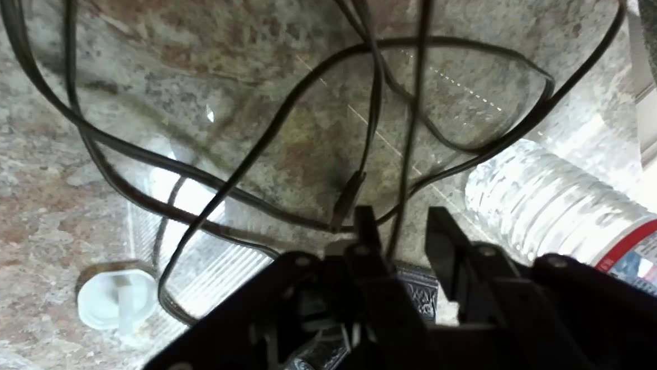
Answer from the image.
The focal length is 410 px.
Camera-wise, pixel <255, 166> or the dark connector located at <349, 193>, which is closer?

pixel <255, 166>

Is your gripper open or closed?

Your gripper looks at least partly open, with a gap between its fingers.

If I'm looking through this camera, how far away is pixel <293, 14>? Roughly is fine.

around 17 cm

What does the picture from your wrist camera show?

Your dark gripper is over a mottled, shiny stone-like surface with a long dark cable looped across it, a clear plastic bottle on the right, and a small white plastic piece at the lower left.

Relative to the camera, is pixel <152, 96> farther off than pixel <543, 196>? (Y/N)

N

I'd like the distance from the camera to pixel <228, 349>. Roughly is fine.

around 9 cm

